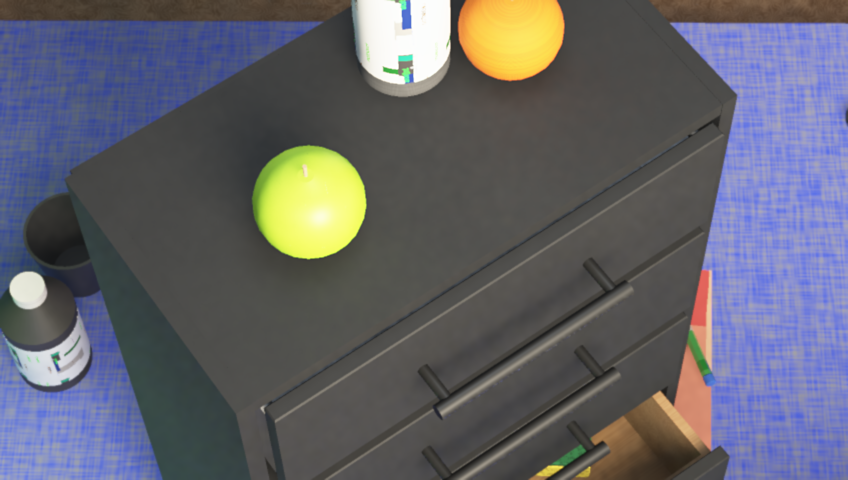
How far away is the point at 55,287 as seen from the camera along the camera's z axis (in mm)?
1867

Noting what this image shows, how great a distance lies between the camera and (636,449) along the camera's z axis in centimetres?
175.1

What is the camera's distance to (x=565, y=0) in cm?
136.2

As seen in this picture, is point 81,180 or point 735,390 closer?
point 81,180

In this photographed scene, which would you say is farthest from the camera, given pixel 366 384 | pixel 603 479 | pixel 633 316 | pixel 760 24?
pixel 760 24

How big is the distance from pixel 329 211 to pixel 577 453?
0.56 m

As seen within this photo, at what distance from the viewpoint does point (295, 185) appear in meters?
1.23

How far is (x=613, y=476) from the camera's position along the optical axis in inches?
68.49

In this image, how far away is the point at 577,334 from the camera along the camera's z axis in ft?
4.71

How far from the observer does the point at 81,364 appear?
192.9cm

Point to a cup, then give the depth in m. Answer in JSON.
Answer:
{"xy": [60, 245], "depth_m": 2.002}

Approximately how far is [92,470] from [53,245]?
228 mm

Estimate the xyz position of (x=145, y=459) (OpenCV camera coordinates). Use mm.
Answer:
(-252, 199, 1908)

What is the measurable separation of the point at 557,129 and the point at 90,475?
75.7cm

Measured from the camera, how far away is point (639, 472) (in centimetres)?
174.1

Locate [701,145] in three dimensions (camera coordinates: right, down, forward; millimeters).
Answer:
(174, -59, 1323)

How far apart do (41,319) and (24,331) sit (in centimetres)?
1.9

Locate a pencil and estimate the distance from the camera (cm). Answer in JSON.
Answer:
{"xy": [700, 359], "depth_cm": 193.6}

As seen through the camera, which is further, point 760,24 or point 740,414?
point 760,24
